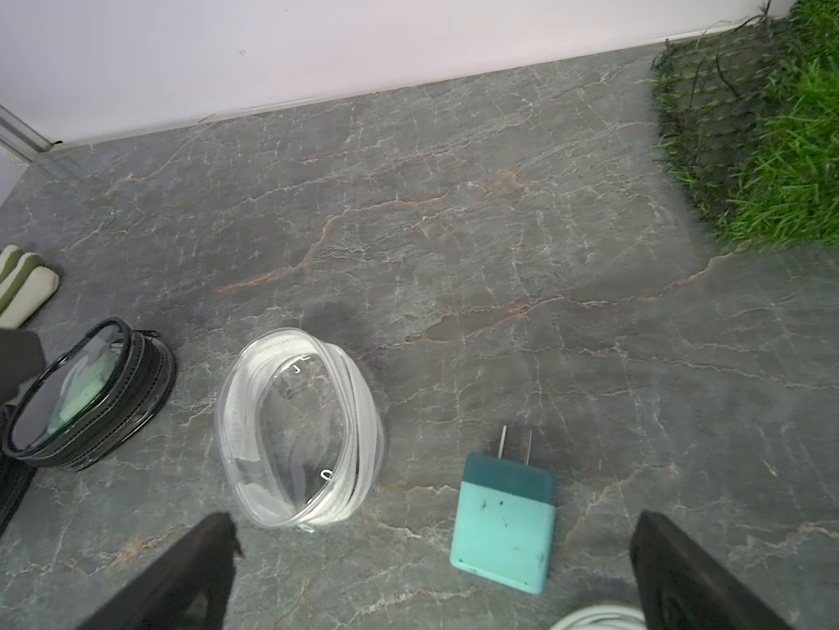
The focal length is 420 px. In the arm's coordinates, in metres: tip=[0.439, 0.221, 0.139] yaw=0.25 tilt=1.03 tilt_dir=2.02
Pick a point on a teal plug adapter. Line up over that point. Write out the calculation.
Teal plug adapter: at (504, 522)
Going straight down, the gripper lands at: (506, 555)
Error right in the image: about 0.000 m
Error up in the image: about 0.011 m
Image right, in the arm's axes = (cos(yaw), sin(yaw)) = (cos(0.25), sin(0.25)) = (0.969, 0.247)
Image up, in the arm's axes = (-sin(yaw), cos(yaw)) = (-0.247, 0.969)
Move = error right * image right + error up * image up = 0.000 * (0.969, 0.247) + 0.011 * (-0.247, 0.969) = (-0.003, 0.011) m
New position = tip + move = (0.439, 0.221) + (-0.003, 0.011) = (0.436, 0.232) m
Length of the move = sqrt((-0.003)^2 + 0.011^2) = 0.011 m
Already lined up (within 0.02 m)? 0.011 < 0.02, so yes
